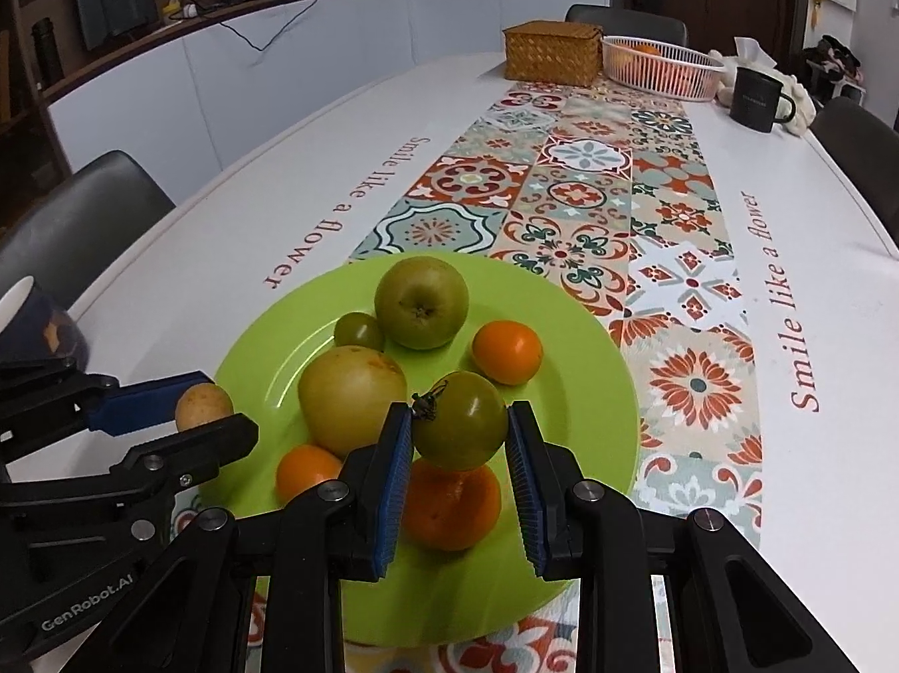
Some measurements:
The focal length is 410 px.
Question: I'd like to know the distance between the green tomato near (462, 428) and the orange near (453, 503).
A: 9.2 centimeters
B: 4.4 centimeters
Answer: B

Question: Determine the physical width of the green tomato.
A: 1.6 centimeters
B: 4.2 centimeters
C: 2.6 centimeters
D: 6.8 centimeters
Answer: C

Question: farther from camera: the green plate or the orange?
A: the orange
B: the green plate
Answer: B

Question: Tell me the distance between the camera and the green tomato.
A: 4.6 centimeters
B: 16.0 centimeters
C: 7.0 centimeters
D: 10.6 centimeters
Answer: D

